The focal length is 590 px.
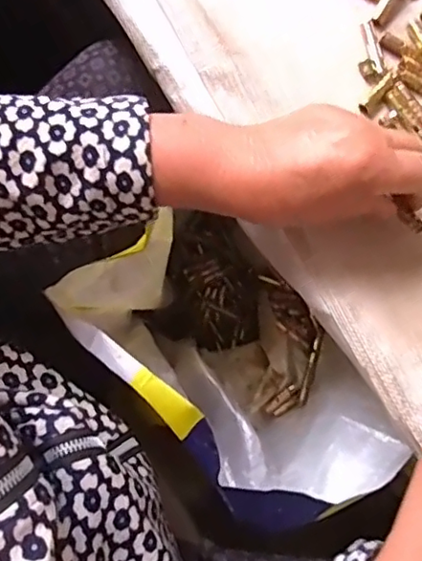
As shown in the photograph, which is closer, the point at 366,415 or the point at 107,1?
the point at 107,1

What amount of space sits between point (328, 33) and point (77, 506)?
34.1cm

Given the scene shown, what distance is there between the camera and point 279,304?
24.98 inches

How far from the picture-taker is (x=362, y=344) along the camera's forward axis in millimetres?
358

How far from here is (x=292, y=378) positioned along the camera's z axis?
1.991ft

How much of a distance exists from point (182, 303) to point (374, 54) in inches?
15.31

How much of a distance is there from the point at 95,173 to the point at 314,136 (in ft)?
0.388

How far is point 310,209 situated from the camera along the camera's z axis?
0.321 meters

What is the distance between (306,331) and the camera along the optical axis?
24.28 inches

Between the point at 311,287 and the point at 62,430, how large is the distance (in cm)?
16.6

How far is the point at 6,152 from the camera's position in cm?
30.5

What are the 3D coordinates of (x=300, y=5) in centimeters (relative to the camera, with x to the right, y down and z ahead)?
(6.5, -20.0, 41.3)

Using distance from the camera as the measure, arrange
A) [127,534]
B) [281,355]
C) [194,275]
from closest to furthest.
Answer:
1. [127,534]
2. [281,355]
3. [194,275]

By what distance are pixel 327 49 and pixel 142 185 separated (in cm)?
18.7

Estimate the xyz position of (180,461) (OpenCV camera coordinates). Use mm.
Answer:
(-27, 161, 542)

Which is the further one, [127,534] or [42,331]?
[42,331]

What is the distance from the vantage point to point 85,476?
32.0 cm

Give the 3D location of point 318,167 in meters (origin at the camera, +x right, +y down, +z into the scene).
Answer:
(0.056, -0.059, 0.302)

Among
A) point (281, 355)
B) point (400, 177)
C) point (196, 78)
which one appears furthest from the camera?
point (281, 355)

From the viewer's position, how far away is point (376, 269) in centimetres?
36.5

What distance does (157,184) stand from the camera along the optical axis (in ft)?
1.021

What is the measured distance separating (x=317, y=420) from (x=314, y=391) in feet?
0.095
